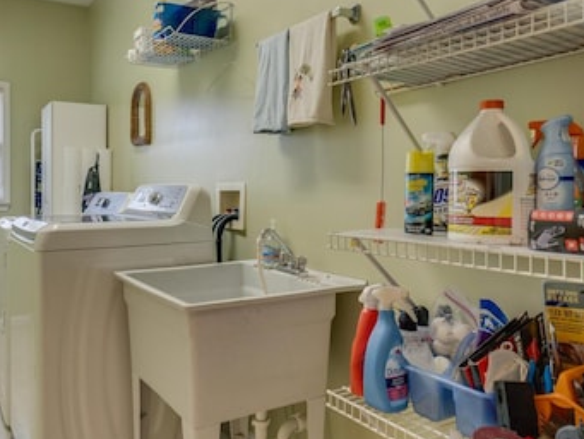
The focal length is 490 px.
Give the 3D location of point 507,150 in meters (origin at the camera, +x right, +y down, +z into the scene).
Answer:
(0.41, -0.14, 1.03)

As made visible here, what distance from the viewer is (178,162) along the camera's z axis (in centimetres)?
264

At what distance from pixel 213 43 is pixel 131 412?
1.63 m

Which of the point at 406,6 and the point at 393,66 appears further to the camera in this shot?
the point at 406,6

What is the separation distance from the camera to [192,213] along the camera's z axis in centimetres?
197

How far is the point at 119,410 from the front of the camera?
1.80m

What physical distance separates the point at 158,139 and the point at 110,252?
1320 mm

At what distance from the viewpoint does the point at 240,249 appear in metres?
2.19

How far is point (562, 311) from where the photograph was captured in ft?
3.72

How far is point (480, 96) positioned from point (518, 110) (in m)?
0.10

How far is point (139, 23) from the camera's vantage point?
3068 millimetres

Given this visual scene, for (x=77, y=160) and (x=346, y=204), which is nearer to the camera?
(x=346, y=204)

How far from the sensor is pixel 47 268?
5.17 ft

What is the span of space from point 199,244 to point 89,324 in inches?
20.7

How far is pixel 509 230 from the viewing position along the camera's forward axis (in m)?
0.97

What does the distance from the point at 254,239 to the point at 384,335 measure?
3.11ft

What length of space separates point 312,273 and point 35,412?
1.11m

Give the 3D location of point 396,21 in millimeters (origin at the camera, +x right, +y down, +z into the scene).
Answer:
(298, -588, 1484)

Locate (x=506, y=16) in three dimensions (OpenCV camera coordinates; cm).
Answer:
(37, -37, 93)

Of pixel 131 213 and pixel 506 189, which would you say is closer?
pixel 506 189

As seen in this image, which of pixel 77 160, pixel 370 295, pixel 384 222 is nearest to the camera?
pixel 370 295

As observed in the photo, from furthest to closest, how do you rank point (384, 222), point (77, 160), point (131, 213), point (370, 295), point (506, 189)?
point (77, 160)
point (131, 213)
point (384, 222)
point (370, 295)
point (506, 189)

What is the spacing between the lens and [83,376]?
66.8 inches
